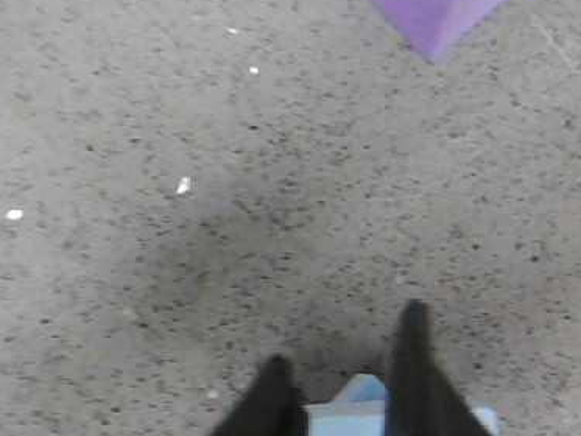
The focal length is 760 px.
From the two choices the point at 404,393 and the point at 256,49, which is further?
the point at 256,49

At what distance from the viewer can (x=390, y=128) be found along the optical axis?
29.7cm

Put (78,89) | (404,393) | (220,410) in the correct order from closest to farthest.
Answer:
(404,393) → (220,410) → (78,89)

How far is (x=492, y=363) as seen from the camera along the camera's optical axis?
27.9 cm

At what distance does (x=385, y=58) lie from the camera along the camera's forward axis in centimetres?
30.2

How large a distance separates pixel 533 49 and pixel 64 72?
18.3 cm

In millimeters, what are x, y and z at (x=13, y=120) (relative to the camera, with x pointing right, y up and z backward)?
(-103, 36, -300)

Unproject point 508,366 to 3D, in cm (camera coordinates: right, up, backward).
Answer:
(8.1, -5.6, -27.8)

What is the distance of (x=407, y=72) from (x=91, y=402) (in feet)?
0.561

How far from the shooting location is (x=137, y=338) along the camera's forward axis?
0.927 ft

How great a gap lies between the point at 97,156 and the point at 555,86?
180mm

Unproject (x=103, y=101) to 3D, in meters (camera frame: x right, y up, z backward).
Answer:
(-0.070, 0.044, -0.301)

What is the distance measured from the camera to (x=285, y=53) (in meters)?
0.303

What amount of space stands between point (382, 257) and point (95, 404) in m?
0.116

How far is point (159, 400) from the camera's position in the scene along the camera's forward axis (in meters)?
0.278

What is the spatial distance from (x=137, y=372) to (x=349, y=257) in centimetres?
8.7

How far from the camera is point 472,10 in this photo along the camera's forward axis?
0.904 feet

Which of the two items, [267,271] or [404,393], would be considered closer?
[404,393]

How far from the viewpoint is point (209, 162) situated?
29.5cm

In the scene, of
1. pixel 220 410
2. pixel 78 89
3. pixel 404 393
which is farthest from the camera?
pixel 78 89

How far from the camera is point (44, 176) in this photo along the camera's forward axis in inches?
11.62

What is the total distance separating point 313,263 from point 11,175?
11.6 centimetres
